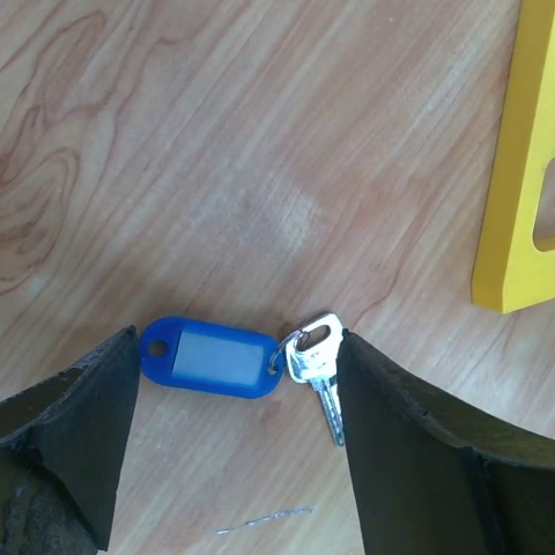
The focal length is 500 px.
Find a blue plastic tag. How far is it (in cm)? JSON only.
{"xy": [212, 360], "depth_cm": 15.8}
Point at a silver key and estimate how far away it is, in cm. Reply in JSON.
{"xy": [317, 362], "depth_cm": 17.4}
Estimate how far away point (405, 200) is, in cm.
17.8
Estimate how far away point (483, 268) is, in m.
0.190
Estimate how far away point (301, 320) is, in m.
0.173
